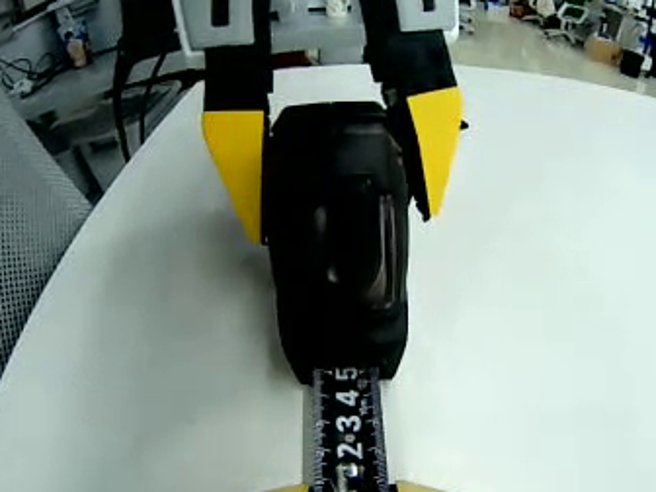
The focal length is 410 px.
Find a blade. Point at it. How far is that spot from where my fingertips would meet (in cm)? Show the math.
Where the fingertips would meet: pixel (352, 479), depth ~ 12.5 cm
Blade: pixel (348, 430), depth ~ 12.9 cm
Ahead = object depth - fingertip depth = 12.9 - 12.5 = 0.4 cm
Right of the fingertips ~ -0.1 cm
Down from the fingertips ~ -1.6 cm
Distance = sqrt(ahead**2 + right**2 + down**2) = sqrt(0.4**2 + (-0.1)**2 + (-1.6)**2) = 1.7 cm
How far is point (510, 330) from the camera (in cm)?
16.8
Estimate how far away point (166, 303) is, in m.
0.186
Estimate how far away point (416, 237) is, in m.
0.212
